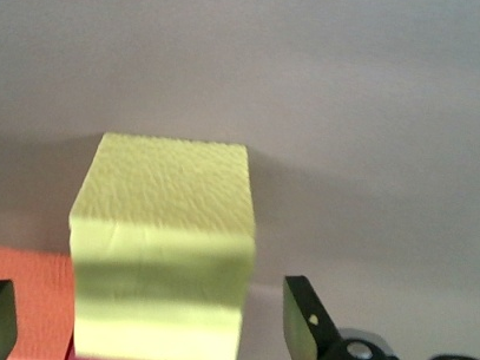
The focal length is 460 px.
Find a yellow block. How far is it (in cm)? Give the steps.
Position in the image: (163, 215)
Endpoints: (71, 243), (253, 260)
Span in the image = √((253 − 71)² + (260 − 243)²) = 183 px
Physical span ≈ 5.6 cm
Distance from the camera = focal length × physical span / span in the image = 460 × 5.6 / 183 = 14.1 cm
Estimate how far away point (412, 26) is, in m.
0.167
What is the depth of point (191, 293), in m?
0.144
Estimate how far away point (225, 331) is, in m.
0.150
